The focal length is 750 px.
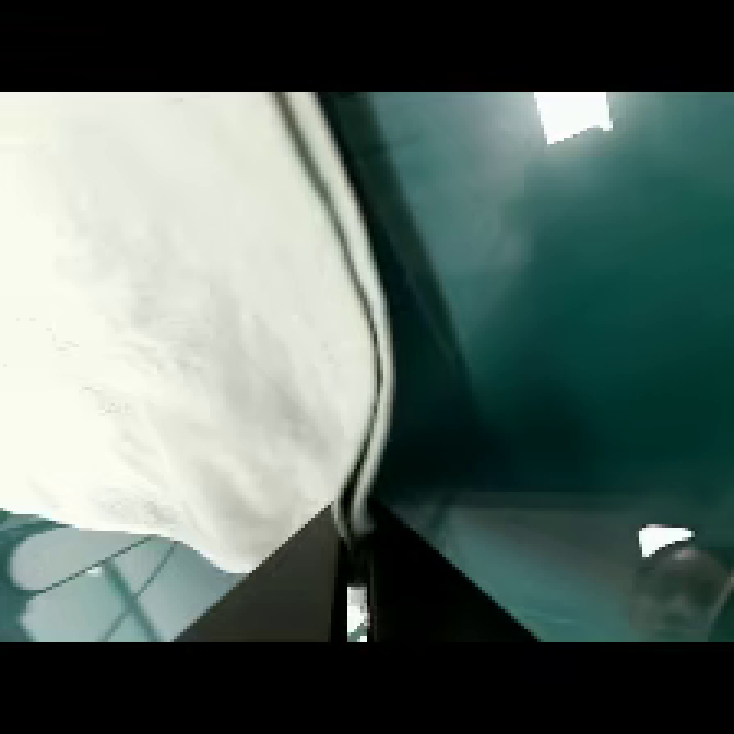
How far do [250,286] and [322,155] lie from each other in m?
0.036

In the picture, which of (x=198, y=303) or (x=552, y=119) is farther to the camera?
(x=198, y=303)

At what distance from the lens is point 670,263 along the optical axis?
119 mm

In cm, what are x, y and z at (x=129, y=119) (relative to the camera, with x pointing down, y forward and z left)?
(-5.7, 14.8, 3.7)

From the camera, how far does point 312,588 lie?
0.120 metres

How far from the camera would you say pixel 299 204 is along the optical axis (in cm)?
14.2

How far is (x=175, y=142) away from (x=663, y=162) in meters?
0.088

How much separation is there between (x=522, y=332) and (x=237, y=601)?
7.0 centimetres

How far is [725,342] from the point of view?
12.2 centimetres

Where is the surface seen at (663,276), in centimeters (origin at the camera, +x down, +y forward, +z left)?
(-2.1, 12.1, -5.5)

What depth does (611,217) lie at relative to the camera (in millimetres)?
120

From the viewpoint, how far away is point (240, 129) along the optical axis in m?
0.138

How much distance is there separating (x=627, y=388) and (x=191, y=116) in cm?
9.4

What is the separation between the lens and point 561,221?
4.88 inches

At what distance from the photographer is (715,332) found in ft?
0.399

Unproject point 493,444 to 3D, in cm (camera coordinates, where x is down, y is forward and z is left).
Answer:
(0.7, 15.5, -3.6)

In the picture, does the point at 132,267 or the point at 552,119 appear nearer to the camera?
the point at 552,119

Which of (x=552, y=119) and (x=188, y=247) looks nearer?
(x=552, y=119)

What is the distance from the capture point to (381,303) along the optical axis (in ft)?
0.484

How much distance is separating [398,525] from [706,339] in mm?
63
